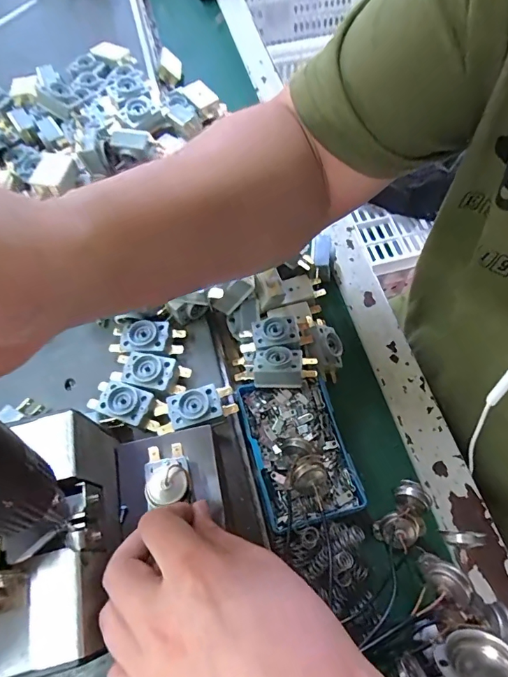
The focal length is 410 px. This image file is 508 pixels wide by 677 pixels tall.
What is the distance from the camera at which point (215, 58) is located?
67.4 centimetres

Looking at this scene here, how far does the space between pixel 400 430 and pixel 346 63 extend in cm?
25.4

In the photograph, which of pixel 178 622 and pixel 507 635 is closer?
pixel 178 622

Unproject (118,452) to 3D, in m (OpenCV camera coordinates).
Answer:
(-0.093, 0.080, 0.285)

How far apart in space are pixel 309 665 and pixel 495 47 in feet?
0.942

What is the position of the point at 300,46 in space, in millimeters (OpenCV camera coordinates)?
(96, -571, 859)

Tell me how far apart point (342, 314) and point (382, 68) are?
196 mm

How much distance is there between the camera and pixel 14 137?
0.457 m

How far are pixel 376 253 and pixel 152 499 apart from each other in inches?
22.32

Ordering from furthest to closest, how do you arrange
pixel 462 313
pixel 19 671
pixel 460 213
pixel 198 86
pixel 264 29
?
pixel 264 29, pixel 198 86, pixel 462 313, pixel 460 213, pixel 19 671

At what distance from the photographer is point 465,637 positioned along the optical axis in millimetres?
160

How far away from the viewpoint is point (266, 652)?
0.156 m

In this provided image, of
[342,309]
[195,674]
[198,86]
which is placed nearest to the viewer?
[195,674]

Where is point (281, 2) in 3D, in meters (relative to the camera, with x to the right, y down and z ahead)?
(0.076, -0.859, 1.133)

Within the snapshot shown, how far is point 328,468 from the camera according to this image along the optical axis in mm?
304

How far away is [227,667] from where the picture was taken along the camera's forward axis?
155 millimetres

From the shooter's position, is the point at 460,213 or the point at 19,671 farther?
the point at 460,213

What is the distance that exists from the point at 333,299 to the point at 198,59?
1.608 ft

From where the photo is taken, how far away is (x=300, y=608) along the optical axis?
0.172 metres

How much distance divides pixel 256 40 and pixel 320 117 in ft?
1.776

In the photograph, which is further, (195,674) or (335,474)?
(335,474)

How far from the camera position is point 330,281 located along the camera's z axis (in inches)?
15.77

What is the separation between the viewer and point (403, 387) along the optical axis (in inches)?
13.59
